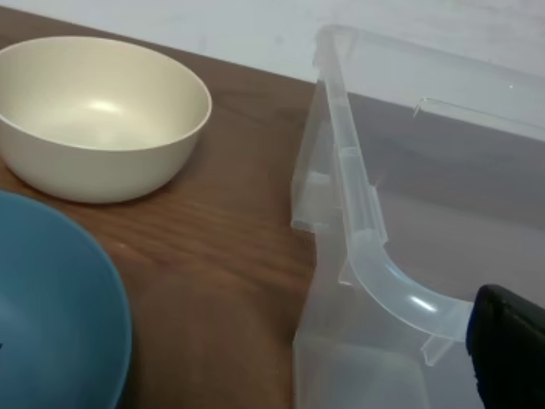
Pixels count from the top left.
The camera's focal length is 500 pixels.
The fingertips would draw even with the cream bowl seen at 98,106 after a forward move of 0.336 meters.
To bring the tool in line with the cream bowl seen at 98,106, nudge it left.
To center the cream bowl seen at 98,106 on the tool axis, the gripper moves 0.109 meters to the left and 0.095 meters down.
